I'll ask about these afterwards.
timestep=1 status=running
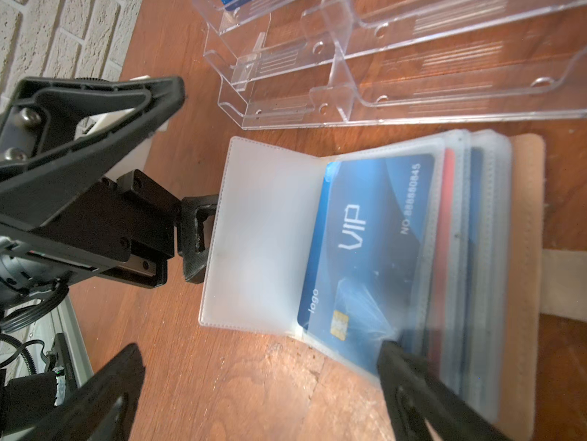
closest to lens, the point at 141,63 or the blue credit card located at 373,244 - The blue credit card located at 373,244.
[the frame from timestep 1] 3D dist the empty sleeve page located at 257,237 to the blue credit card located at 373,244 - 5.6 centimetres.
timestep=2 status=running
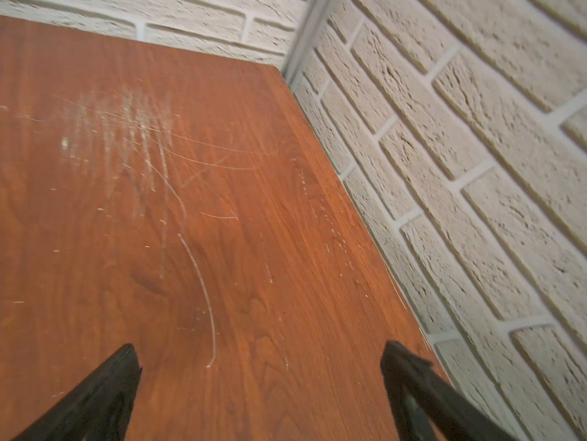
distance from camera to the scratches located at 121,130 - 26.4 centimetres.
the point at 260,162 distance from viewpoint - 34.6 centimetres.
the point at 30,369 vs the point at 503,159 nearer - The point at 30,369.
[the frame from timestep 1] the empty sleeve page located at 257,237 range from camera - 13.0 centimetres.
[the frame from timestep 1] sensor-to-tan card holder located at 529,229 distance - 10.4 centimetres.
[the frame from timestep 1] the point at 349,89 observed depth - 15.4 centimetres.
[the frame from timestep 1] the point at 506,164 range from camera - 9.9 centimetres.
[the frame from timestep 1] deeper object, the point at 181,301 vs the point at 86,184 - The point at 181,301.
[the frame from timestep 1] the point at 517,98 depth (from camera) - 11.1 centimetres.
